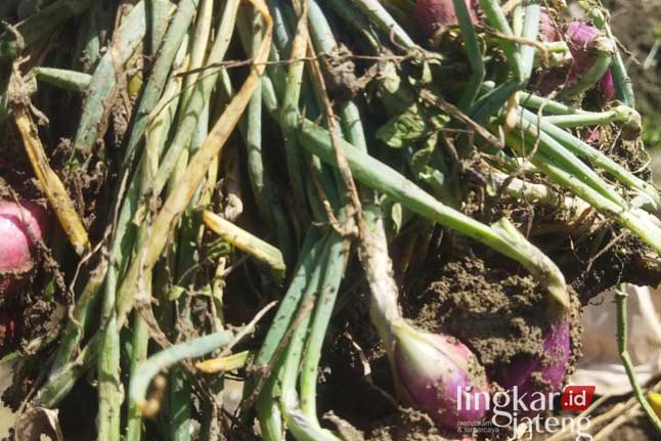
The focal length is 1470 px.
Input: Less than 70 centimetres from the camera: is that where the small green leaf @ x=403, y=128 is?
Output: Yes
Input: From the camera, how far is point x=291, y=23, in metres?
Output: 0.476 metres or so.
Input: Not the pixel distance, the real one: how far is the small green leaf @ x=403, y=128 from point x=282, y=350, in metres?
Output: Just about 0.080 metres.
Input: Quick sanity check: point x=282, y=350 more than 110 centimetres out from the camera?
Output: No
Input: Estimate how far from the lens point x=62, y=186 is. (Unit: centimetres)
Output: Roughly 45.8 centimetres from the viewpoint.
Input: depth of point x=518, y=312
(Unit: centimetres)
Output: That's 45.6 centimetres.
